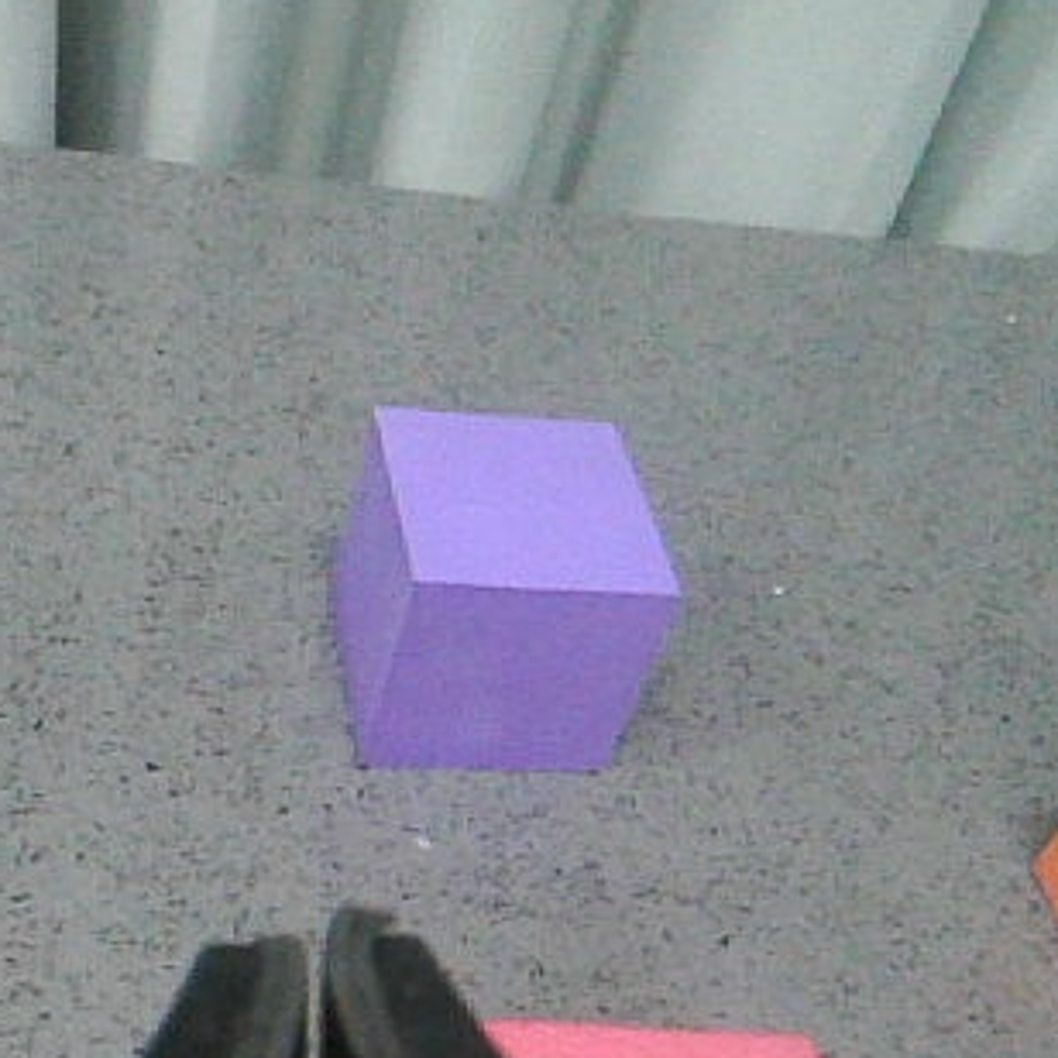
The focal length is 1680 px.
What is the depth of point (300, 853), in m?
0.37
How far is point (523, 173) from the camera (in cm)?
60.4
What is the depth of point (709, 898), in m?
0.38
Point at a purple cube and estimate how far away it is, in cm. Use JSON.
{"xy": [503, 578], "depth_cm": 35.8}
